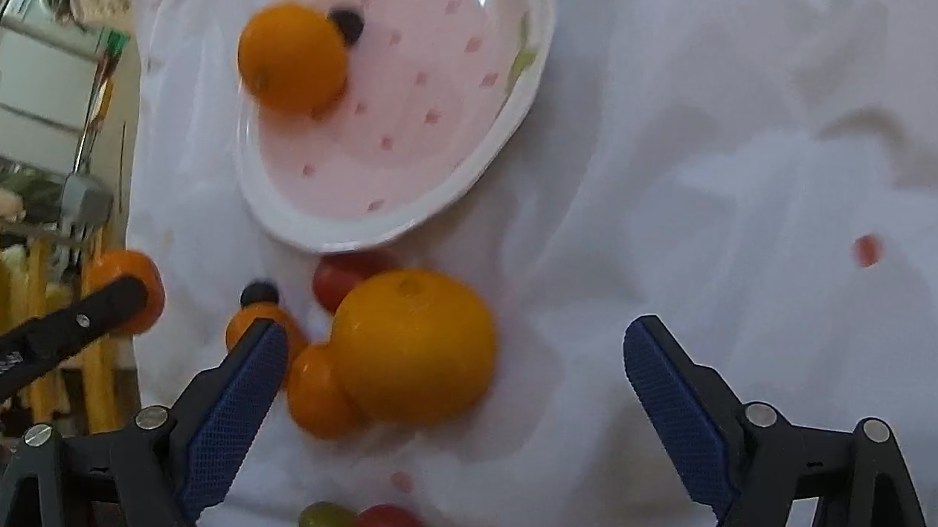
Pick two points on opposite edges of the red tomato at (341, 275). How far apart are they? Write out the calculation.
True size ~ 3.6 cm
Opposite edges: (314, 294), (378, 250)
Size in the image = sqrt((378 - 314)**2 + (294 - 250)**2) = 78 px
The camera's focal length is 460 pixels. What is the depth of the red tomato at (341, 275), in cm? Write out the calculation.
Distance = focal length * true size / size in the image = 460 * 3.6 / 78 = 21.2 cm
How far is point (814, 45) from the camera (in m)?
0.13
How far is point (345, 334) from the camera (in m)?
0.16
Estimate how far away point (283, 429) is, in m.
0.20
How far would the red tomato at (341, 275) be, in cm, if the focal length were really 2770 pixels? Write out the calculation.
Distance = focal length * true size / size in the image = 2770 * 3.6 / 78 = 127.8 cm
